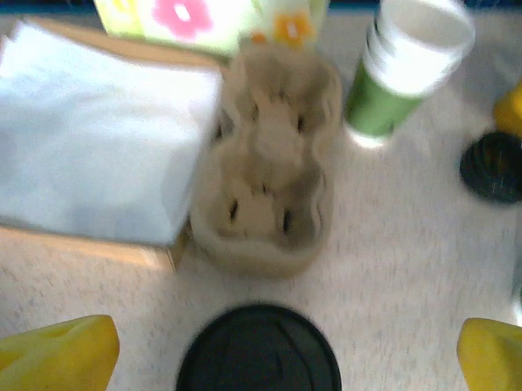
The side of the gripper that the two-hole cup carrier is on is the left.
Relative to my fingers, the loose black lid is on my right.
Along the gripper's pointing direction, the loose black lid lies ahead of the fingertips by 31.1 cm.
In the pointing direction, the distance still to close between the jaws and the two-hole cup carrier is 20.9 cm.
